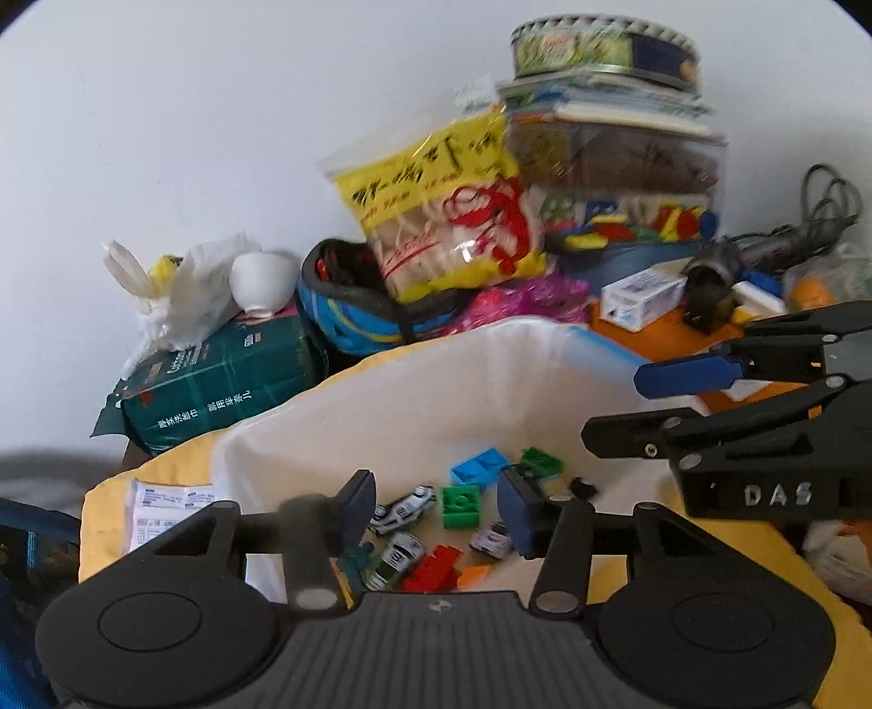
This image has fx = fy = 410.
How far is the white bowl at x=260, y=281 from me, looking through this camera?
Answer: 45.1 centimetres
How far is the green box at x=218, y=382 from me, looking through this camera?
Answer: 41.4 centimetres
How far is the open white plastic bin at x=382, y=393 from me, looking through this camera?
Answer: 27.5 centimetres
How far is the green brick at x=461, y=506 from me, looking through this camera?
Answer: 31.0 centimetres
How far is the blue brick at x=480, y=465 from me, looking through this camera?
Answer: 34.0 centimetres
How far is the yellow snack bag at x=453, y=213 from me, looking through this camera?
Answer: 44.6 centimetres
